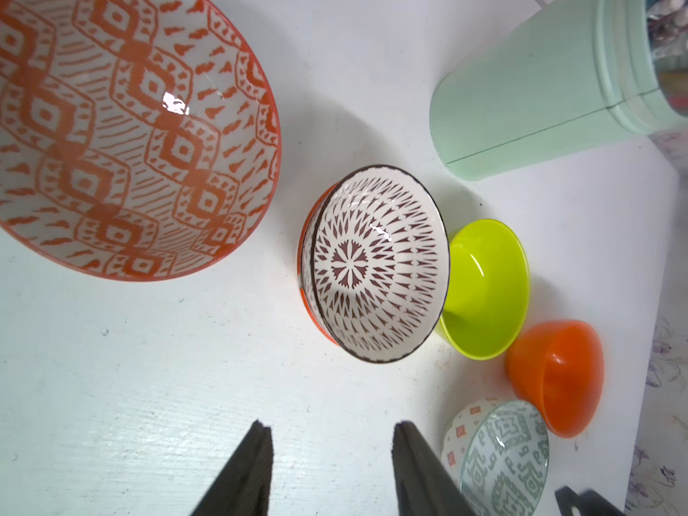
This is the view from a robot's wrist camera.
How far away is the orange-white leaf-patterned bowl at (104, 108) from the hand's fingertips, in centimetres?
17.7 centimetres

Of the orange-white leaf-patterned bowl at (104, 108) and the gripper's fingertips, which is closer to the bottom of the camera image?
the gripper's fingertips

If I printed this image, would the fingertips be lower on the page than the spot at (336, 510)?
no

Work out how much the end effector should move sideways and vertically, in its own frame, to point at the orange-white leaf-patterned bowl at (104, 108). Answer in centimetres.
11.5 centimetres to the left / 8.4 centimetres up

